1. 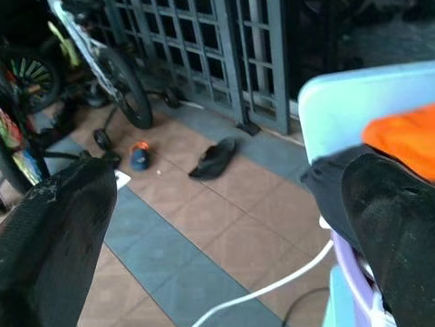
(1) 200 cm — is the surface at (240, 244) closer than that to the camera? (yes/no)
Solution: yes
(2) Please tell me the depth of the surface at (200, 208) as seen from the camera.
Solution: 118.2 cm
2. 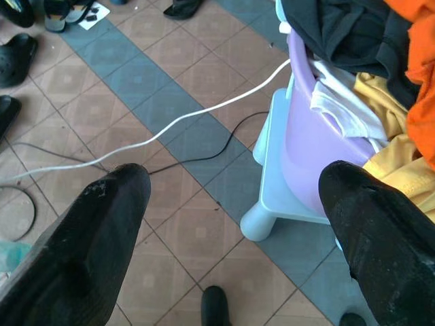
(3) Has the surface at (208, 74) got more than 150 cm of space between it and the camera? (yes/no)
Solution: no
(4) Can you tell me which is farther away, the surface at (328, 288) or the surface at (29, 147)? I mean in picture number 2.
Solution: the surface at (29, 147)
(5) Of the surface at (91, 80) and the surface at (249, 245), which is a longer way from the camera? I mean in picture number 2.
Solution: the surface at (91, 80)
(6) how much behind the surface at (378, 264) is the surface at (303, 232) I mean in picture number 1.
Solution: 97.3 cm
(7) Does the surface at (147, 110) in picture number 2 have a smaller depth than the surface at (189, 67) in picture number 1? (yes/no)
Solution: yes
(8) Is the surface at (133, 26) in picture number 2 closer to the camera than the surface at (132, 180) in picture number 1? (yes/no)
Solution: yes
